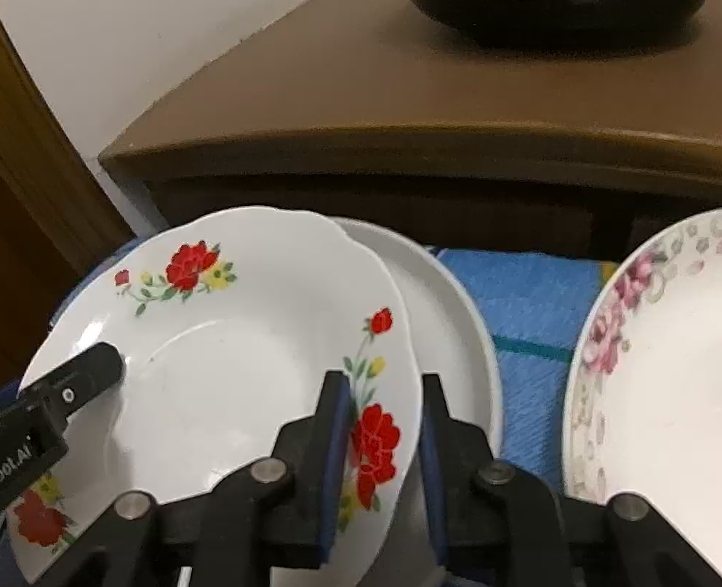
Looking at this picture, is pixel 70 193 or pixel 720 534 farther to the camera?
pixel 70 193

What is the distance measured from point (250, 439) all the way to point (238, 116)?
19.8 cm

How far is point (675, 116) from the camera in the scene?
0.140 metres

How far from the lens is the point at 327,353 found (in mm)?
151

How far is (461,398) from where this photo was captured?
0.470 feet

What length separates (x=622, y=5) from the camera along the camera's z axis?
0.157 m

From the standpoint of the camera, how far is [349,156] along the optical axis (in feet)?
0.696

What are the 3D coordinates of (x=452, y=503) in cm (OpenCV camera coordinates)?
(1.6, 3.8, 7.4)

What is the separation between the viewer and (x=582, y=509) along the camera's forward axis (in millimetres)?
69

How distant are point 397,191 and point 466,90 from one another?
61 millimetres

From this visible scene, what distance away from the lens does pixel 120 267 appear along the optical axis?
0.621ft

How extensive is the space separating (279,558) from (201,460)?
10.1 centimetres

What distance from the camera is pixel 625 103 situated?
0.506ft

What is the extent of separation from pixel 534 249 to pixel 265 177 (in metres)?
0.156

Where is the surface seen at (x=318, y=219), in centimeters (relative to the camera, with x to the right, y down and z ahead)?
(-1.6, -2.8, 16.5)

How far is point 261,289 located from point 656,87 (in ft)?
0.653

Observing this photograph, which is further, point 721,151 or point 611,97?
point 611,97

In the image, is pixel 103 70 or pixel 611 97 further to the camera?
pixel 103 70

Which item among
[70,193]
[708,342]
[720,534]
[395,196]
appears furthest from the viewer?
[70,193]

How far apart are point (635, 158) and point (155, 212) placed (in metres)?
0.377

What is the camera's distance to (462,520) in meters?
0.070

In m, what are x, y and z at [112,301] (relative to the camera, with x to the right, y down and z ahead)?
(-0.115, 0.005, 0.185)

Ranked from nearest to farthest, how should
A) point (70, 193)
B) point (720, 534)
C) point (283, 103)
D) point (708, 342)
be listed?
1. point (720, 534)
2. point (708, 342)
3. point (283, 103)
4. point (70, 193)
